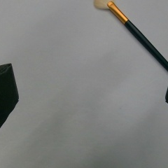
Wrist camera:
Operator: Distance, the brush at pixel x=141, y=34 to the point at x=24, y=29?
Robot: The distance is about 145 mm.
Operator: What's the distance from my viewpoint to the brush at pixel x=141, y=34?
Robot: 186 mm, roughly.
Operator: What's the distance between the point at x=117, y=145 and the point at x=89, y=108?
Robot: Somewhere around 48 mm.
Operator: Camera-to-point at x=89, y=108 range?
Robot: 165 mm or so.
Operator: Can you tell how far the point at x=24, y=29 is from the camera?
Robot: It's 190 mm away.
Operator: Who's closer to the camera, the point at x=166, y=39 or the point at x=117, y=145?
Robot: The point at x=117, y=145 is closest.
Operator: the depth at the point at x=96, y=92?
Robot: The depth is 170 mm.
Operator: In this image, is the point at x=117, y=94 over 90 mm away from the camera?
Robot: yep
